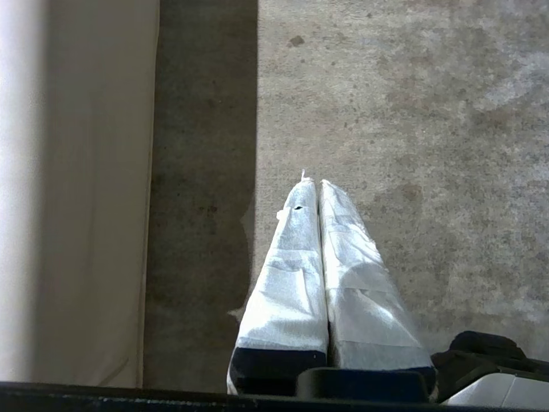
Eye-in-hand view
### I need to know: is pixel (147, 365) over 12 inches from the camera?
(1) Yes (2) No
1

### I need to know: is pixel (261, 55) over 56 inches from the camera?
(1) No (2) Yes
1

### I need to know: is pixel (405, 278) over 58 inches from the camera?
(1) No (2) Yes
1

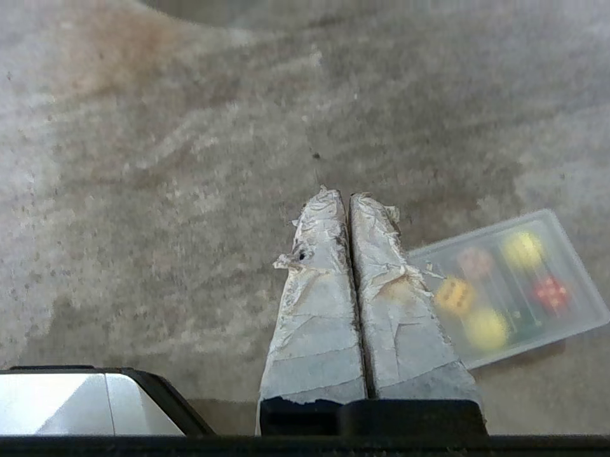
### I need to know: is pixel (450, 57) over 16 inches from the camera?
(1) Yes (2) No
1

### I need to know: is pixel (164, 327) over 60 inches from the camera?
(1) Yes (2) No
2

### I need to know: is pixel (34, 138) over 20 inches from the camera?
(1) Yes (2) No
1

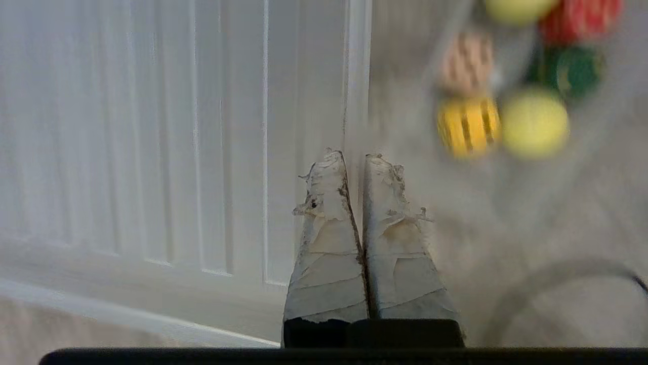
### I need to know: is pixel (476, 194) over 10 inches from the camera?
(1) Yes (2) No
1

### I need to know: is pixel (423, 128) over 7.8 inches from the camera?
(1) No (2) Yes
2

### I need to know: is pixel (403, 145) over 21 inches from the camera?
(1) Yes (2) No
2

